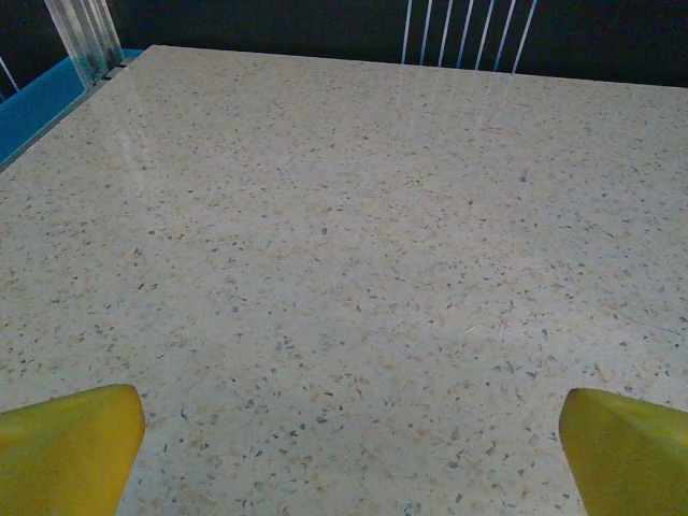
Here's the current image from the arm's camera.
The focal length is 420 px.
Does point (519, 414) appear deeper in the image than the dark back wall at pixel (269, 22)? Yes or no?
No

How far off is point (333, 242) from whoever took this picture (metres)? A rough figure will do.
Roughly 0.24 m

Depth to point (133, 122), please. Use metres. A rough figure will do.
Roughly 0.32 m

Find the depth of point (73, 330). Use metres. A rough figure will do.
Roughly 0.19 m

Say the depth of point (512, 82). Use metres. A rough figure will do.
Roughly 0.39 m

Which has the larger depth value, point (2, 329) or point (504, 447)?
Point (2, 329)

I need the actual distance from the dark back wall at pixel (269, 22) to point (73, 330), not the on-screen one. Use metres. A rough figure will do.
Roughly 0.35 m

